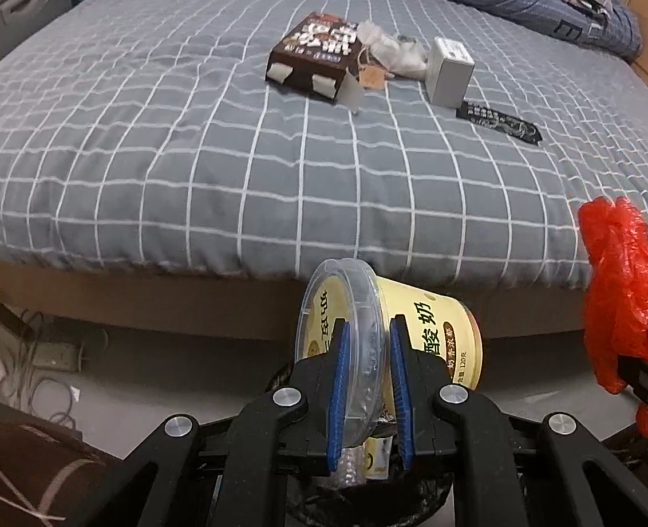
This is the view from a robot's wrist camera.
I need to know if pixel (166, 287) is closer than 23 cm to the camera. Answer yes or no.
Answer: no
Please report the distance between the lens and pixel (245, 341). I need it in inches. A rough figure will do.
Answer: Looks like 29 in.
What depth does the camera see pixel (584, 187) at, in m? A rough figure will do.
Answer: Maybe 0.34 m.
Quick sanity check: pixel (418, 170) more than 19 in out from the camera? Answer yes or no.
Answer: no
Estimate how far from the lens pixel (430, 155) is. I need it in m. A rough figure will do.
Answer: Roughly 0.32 m.
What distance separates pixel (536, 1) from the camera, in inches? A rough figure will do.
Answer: Roughly 29 in from the viewpoint.
